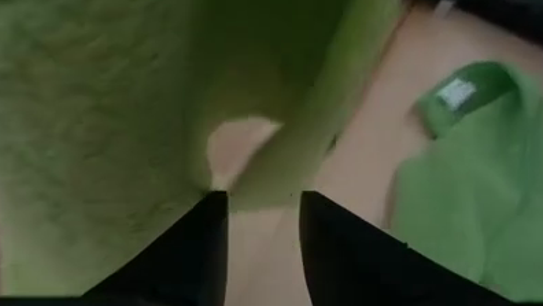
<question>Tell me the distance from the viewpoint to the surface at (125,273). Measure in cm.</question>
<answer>6 cm</answer>
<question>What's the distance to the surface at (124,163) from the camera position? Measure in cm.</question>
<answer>11 cm</answer>
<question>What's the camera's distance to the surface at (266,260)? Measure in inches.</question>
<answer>11 in</answer>
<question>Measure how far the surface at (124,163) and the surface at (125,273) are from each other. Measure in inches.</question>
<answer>2 in</answer>
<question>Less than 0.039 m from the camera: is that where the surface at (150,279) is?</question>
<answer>no</answer>
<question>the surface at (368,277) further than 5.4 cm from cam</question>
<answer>yes</answer>
